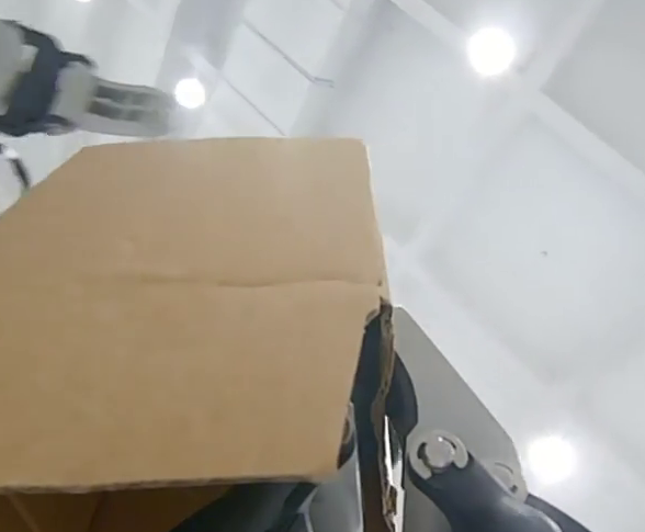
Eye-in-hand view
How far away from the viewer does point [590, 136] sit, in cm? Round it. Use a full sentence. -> Seen from the camera, point [590, 136] lies at a depth of 682 cm.
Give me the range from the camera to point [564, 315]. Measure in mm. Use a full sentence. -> Along the camera's viewing axis, point [564, 315] is 7414 mm out.
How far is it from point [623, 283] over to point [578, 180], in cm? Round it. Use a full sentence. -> Measured point to point, point [623, 283] and point [578, 180] are 158 cm apart.
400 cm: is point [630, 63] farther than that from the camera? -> Yes
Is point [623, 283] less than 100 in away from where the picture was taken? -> No
